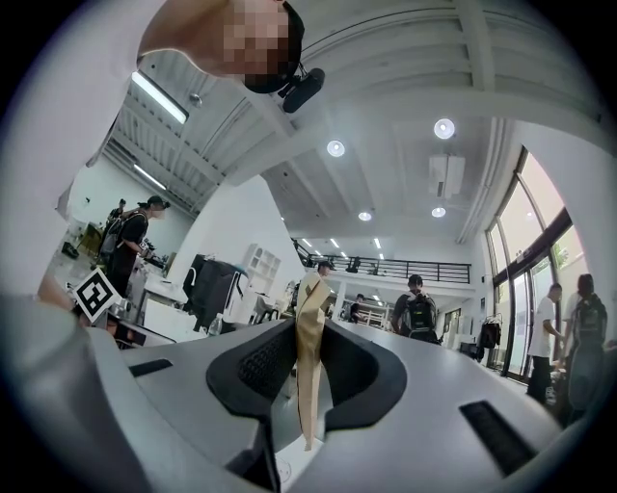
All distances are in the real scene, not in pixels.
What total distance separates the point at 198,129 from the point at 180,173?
1.92 m

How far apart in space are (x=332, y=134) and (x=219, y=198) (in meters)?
2.01

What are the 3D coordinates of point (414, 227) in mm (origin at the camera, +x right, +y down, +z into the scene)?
(4495, -808, 5378)

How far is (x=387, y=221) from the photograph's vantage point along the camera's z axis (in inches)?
241.75

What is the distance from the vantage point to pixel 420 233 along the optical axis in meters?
5.17

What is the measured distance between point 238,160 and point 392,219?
634.8cm

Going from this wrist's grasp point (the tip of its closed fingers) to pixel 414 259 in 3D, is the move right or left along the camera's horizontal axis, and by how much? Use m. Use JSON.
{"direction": "right", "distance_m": 4.468}

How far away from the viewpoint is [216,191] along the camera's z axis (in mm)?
2137

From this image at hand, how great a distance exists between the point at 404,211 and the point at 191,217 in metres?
8.20

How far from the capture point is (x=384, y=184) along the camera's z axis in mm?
5034

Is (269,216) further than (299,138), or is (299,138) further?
(269,216)

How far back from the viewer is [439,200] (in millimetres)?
4172

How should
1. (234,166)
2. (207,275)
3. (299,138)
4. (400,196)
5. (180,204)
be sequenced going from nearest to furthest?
(299,138), (207,275), (234,166), (180,204), (400,196)

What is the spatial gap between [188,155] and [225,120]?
121.7 centimetres

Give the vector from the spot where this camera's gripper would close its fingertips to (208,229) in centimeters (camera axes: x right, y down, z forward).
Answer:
(-157.3, -32.3, 192.6)

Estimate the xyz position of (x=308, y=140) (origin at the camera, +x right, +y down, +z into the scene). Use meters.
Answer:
(0.005, -1.076, 1.273)

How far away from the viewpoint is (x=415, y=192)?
15.271 ft

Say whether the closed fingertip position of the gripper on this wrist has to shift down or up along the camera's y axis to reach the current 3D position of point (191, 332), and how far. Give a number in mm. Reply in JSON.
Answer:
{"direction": "down", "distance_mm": 508}

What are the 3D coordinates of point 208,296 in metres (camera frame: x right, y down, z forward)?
(-1.334, 0.663, 1.668)

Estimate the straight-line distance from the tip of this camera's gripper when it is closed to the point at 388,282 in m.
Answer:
6.08

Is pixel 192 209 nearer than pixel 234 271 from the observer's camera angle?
No

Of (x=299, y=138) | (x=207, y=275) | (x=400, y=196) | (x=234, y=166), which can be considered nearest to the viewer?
(x=299, y=138)

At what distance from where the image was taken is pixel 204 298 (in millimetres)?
1668

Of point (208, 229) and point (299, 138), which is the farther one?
point (208, 229)

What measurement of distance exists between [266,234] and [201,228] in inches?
72.18

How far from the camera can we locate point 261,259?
11.751 ft

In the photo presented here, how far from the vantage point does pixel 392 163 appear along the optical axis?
4109 mm
